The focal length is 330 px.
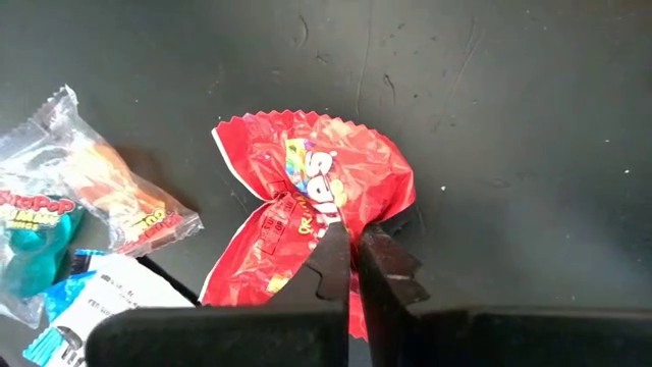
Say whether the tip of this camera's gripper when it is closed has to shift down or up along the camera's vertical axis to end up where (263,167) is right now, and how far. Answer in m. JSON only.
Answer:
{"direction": "up", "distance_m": 0.023}

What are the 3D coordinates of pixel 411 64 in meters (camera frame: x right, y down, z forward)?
(0.032, -0.043, 0.121)

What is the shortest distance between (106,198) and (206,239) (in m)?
0.039

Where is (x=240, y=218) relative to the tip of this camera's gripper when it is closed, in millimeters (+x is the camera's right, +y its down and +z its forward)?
(-45, -3, 25)

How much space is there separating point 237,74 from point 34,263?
11.3cm

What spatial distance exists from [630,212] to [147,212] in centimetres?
17.8

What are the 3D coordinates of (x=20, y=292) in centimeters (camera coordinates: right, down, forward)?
(-12.3, 4.5, 13.3)

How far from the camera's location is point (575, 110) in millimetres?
117

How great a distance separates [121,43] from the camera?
0.429 feet

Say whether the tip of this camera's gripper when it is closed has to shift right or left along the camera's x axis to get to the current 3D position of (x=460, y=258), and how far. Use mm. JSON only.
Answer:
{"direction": "right", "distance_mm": 42}

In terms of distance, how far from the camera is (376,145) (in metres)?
0.103

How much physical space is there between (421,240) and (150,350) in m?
0.109

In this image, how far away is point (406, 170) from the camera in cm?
10.1

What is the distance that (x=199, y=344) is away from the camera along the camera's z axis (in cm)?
3.5

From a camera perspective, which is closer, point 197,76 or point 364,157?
point 364,157

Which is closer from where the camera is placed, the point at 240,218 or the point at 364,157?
the point at 364,157

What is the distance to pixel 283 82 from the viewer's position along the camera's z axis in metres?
0.126

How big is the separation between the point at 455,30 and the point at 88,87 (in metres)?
0.146

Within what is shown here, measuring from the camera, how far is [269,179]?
0.355ft

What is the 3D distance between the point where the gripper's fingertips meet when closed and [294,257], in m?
0.022

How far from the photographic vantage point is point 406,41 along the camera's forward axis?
0.121 meters

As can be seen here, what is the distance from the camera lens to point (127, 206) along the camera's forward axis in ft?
0.400

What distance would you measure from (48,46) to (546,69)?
193 mm

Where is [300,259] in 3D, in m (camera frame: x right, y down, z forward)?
(-0.008, 0.026, 0.109)
